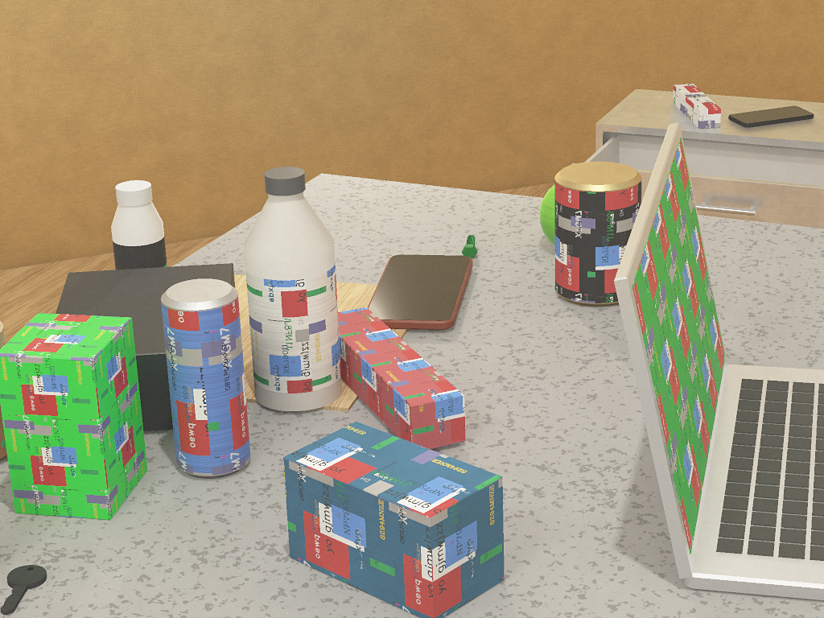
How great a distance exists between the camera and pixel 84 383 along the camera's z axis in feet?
3.776

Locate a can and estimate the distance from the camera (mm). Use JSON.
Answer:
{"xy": [593, 228], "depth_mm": 1481}

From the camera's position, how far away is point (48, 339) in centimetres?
117.6

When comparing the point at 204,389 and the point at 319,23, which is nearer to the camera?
the point at 204,389

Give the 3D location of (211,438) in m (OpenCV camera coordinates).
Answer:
(-0.140, 0.091, 1.223)

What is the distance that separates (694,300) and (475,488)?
26.9 centimetres

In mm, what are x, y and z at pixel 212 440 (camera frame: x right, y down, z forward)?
(-139, 92, 1224)

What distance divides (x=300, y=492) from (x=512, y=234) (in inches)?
25.13

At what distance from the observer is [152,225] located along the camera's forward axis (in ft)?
4.880

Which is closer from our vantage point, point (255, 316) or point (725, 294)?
point (255, 316)

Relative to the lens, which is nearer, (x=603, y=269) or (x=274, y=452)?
(x=274, y=452)

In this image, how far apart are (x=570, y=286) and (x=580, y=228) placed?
0.055 metres

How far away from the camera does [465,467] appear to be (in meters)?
1.082

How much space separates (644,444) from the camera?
1.265 m

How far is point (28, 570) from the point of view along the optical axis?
112.6 centimetres

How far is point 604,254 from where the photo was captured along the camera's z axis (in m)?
1.489

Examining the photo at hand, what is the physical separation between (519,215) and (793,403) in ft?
1.677

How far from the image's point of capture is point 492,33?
15.128 ft

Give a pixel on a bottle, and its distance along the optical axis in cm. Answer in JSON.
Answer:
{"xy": [292, 299], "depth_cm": 129.7}
